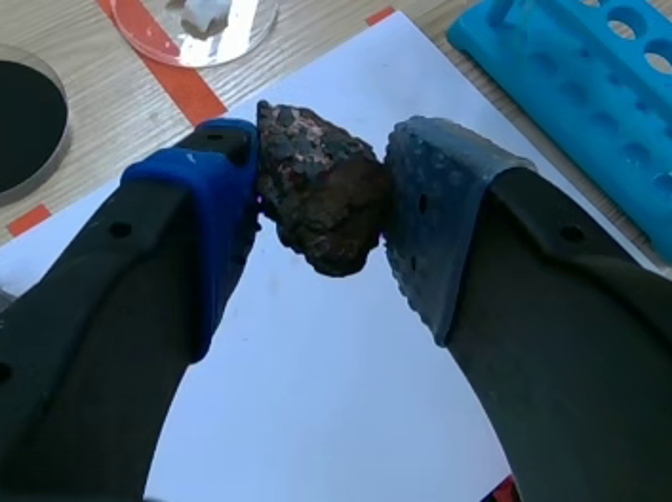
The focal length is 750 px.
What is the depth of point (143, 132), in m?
0.375
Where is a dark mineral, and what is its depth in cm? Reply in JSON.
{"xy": [309, 177], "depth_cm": 13.6}
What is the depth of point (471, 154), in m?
0.120
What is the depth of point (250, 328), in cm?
33.1
